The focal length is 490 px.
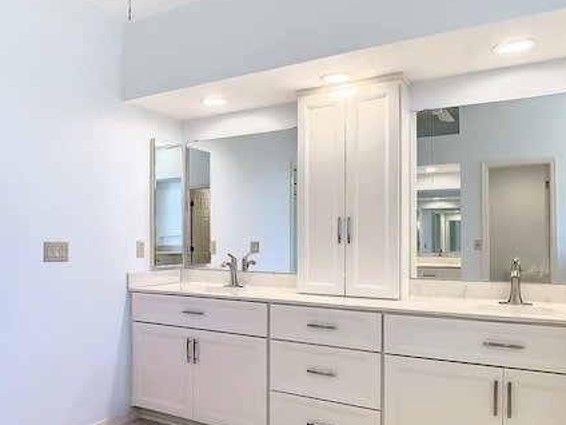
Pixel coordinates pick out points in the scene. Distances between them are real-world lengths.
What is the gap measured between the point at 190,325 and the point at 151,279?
574mm

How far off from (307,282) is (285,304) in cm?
36

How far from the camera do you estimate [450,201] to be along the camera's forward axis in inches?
107

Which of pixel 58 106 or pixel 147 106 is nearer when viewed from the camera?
pixel 58 106

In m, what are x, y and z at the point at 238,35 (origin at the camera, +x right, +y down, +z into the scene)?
(-0.25, -0.93, 2.64)

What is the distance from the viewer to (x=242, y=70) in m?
2.61

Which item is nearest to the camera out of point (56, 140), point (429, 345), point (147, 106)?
point (429, 345)

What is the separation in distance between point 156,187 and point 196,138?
0.49 m

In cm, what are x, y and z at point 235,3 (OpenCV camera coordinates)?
(-26, -110, 265)

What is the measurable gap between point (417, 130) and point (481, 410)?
4.80 ft

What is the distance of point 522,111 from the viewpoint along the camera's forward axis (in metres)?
2.58

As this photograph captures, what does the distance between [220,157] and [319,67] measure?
1.12 metres

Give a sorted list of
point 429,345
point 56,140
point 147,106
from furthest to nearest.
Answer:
1. point 147,106
2. point 56,140
3. point 429,345

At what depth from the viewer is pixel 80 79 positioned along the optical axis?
107 inches

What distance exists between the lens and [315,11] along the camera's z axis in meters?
2.43

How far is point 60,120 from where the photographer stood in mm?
2588

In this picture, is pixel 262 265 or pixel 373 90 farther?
pixel 262 265

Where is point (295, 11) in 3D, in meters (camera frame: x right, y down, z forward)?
(0.05, -0.98, 2.48)

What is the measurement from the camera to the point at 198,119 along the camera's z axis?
3.50 metres

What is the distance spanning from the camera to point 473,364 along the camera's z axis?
2.07 m

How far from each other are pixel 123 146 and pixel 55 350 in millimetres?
1303

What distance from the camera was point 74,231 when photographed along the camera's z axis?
262 cm

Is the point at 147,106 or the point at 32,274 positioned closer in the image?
the point at 32,274
